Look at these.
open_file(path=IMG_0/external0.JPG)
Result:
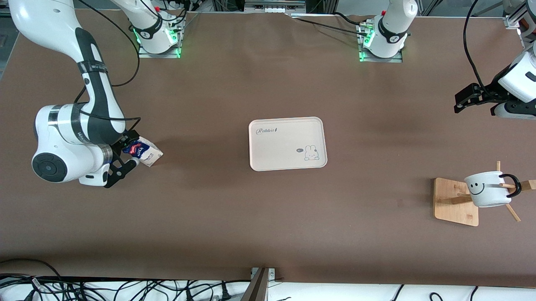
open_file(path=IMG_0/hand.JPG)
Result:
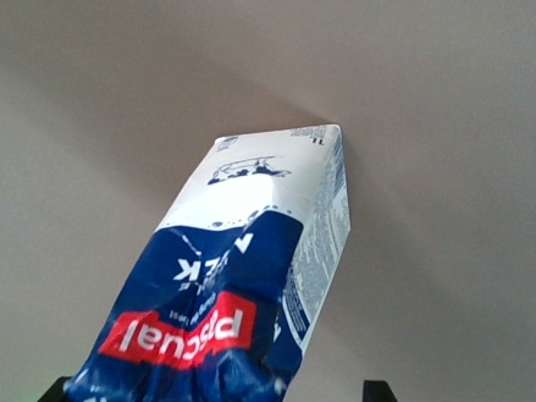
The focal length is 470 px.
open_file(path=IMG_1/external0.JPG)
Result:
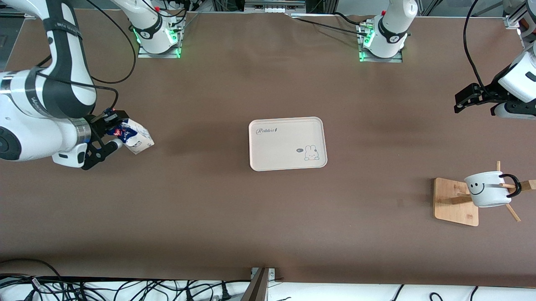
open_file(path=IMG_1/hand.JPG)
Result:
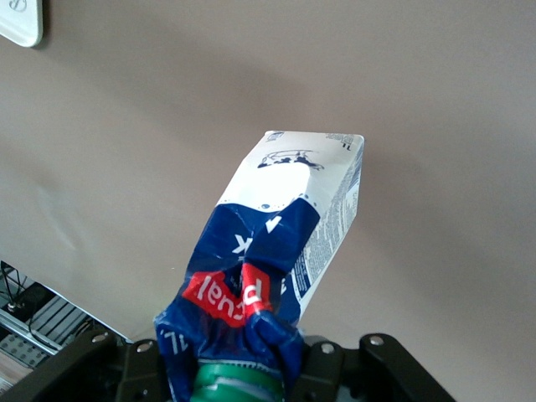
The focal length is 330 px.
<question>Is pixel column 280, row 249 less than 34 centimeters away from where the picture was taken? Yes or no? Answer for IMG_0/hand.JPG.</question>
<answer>yes</answer>
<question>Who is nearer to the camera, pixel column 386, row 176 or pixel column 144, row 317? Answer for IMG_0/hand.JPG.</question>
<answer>pixel column 144, row 317</answer>
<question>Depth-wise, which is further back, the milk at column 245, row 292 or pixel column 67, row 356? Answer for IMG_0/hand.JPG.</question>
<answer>pixel column 67, row 356</answer>
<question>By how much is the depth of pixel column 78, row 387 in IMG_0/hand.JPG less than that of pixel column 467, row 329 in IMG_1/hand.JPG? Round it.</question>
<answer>31 centimeters</answer>
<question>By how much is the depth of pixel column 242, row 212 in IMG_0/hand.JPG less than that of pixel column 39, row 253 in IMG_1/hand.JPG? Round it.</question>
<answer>52 centimeters</answer>
